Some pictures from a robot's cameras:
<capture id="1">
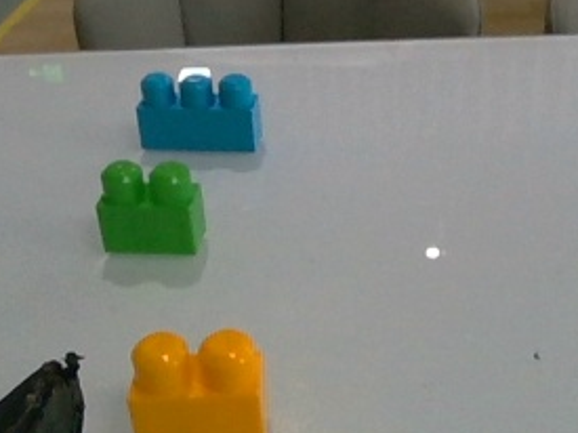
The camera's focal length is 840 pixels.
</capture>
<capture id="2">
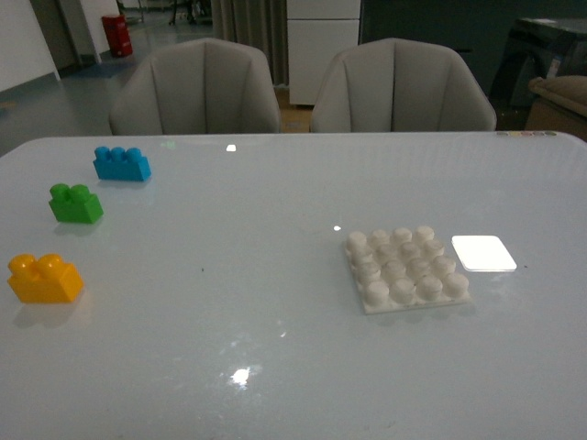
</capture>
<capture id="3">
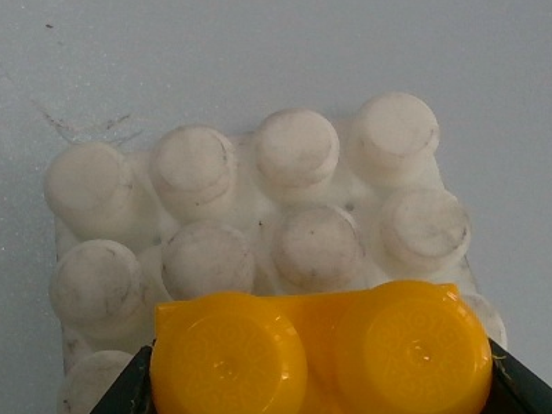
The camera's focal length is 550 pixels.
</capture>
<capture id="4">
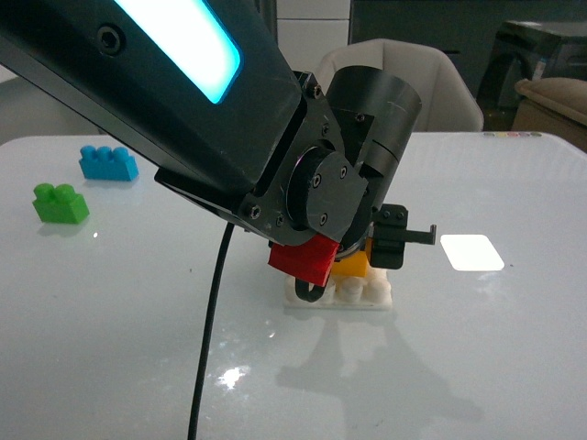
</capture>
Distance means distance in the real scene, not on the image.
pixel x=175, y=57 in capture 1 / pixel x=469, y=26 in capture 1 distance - 33 cm
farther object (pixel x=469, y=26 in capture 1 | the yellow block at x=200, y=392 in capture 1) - pixel x=469, y=26 in capture 1
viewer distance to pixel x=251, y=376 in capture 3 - 8 cm
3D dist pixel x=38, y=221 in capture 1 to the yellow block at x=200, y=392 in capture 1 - 27 cm
